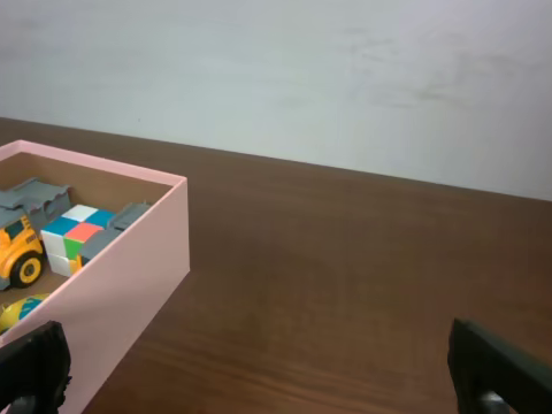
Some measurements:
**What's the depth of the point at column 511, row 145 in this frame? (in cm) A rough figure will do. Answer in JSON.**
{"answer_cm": 57}

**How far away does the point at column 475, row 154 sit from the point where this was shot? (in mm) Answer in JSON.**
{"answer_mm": 583}

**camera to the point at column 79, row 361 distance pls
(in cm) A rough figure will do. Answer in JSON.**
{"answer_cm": 22}

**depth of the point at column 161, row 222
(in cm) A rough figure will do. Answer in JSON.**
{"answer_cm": 29}

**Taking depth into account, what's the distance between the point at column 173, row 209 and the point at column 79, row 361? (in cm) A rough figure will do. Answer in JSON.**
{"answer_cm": 13}

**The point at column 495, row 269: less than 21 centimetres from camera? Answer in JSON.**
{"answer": false}

